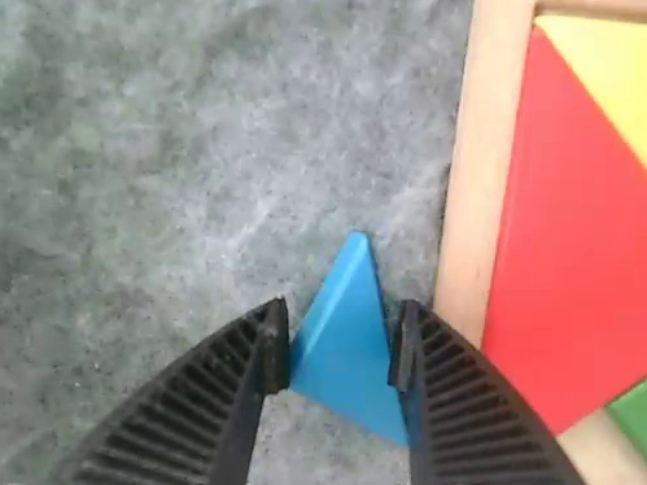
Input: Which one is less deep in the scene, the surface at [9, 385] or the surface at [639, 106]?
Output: the surface at [639, 106]
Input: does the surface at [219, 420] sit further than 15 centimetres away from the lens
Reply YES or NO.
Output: NO
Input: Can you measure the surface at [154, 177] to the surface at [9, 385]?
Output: 6.5 centimetres
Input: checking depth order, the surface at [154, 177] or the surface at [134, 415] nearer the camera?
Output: the surface at [134, 415]
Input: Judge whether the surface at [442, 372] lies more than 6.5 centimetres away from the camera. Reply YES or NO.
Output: YES
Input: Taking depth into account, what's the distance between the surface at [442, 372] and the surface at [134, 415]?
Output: 5.3 centimetres
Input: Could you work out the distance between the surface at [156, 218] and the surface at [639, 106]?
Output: 10.8 centimetres
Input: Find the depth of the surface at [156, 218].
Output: 13.9 centimetres
